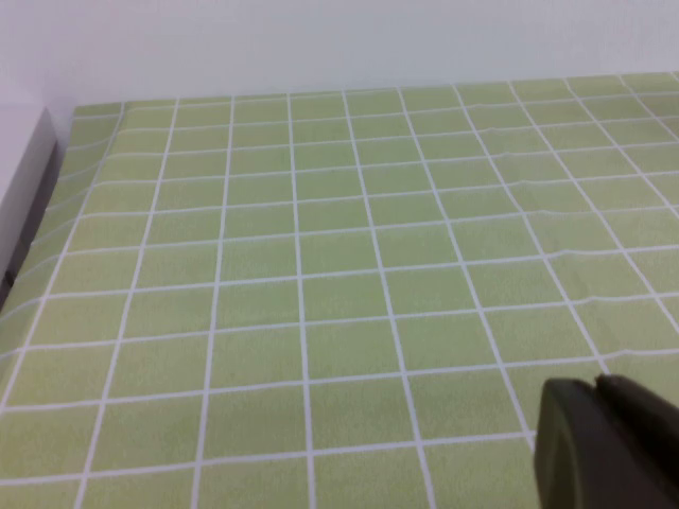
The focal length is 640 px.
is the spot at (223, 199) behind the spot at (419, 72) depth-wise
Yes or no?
no

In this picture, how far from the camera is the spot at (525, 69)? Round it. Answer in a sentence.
The depth is 57 cm.

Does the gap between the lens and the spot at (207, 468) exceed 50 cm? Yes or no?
no

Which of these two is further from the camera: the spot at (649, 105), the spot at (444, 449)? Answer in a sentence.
The spot at (649, 105) is farther.

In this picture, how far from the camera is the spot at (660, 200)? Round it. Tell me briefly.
Somewhere near 43 cm.

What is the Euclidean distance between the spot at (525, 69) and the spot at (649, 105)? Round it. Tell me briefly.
About 11 cm, straight-line.

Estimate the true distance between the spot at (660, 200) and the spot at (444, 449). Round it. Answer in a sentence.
My estimate is 25 cm.

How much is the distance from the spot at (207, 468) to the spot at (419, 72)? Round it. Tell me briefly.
40 cm or so.

